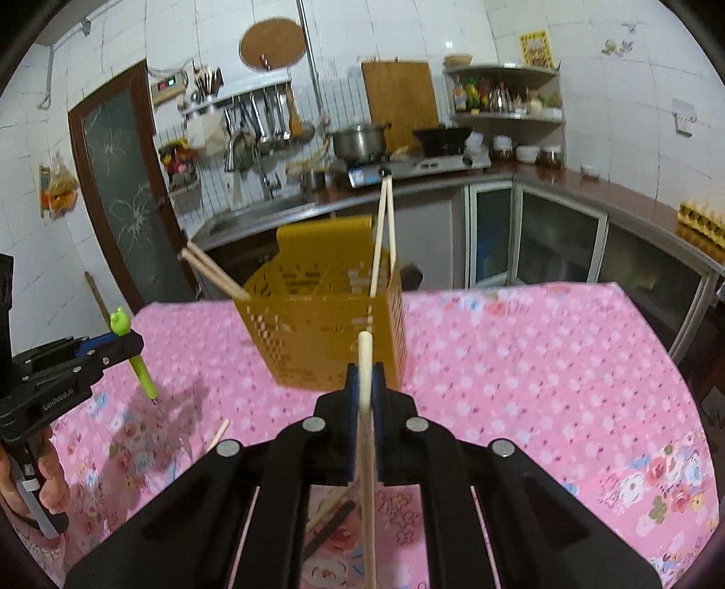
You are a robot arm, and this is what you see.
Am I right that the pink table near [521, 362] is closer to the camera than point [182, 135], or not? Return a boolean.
True
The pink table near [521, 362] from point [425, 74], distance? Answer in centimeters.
171.8 cm
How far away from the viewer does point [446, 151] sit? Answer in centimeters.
117.8 cm
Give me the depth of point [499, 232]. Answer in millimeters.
1273 mm
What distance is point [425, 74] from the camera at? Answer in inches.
49.0 in
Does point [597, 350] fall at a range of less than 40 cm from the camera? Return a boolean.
True
